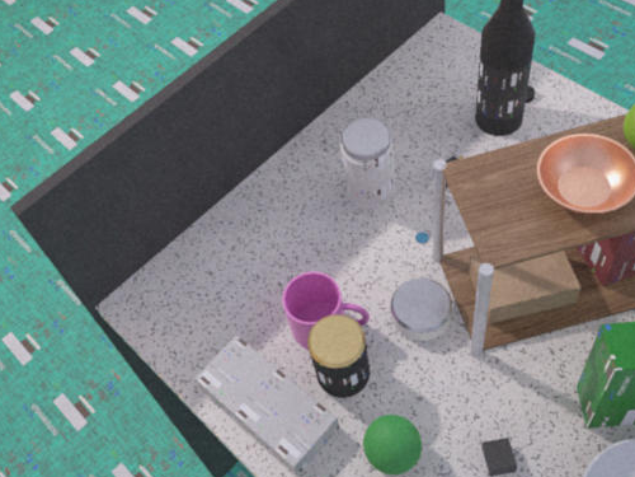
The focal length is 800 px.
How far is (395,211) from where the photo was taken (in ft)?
4.076

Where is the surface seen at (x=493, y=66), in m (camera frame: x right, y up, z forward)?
(0.257, 0.252, 1.175)

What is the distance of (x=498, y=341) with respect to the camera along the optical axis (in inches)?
43.42

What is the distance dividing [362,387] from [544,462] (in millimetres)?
244

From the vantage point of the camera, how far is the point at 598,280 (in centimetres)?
113.5

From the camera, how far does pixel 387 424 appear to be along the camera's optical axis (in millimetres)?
992

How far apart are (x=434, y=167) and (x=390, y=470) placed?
37.5cm

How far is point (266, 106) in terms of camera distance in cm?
123.7

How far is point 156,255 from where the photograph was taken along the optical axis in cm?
124.9

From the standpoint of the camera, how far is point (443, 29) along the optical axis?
144.0 cm

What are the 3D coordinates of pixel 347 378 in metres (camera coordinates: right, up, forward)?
(0.038, -0.179, 1.032)

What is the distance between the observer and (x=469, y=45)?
1.413m

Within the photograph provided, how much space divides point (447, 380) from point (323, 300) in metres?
0.210

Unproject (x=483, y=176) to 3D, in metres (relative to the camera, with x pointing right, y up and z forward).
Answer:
(0.202, 0.076, 0.983)

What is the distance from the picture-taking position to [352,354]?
1003 millimetres
